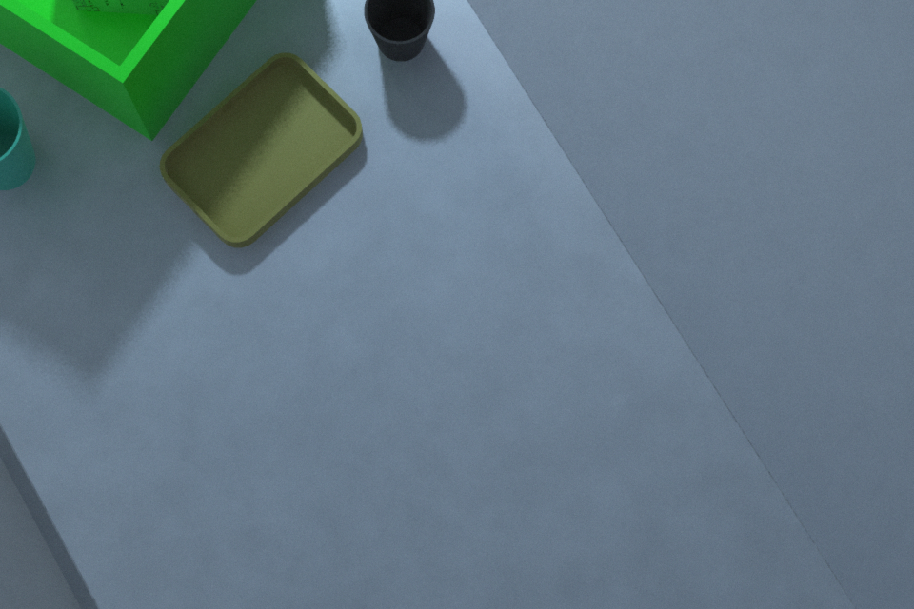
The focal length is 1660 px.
The range from the camera to the cup at [400, 26] is 1.79 m.
The cup at [400, 26] and the tray at [261, 149] are 0.20 m apart.
Of the point at [563, 4] and the tray at [261, 149], the one farther from the camera is the point at [563, 4].
From the viewpoint of this photo, the point at [451, 152] is 1.76 m away.
In camera coordinates, the point at [300, 72] has a depth of 1.78 m.
